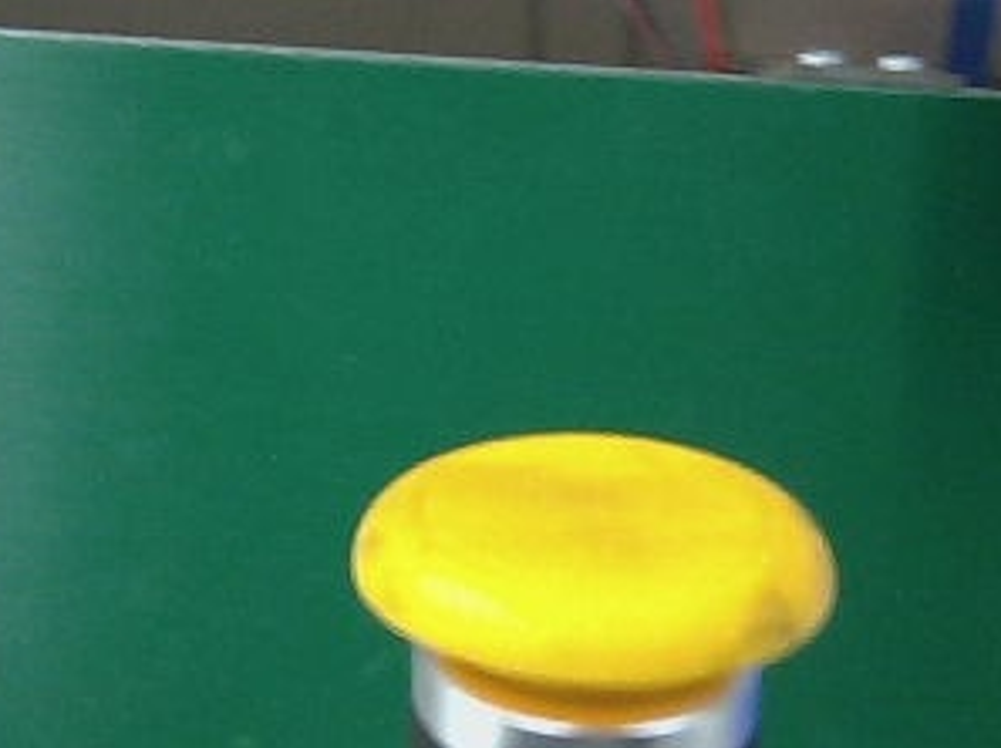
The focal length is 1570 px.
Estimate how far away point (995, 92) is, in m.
0.278
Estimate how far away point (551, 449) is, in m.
0.154
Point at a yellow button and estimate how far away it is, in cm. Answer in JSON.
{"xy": [578, 564], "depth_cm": 13.6}
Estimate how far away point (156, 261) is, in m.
0.280
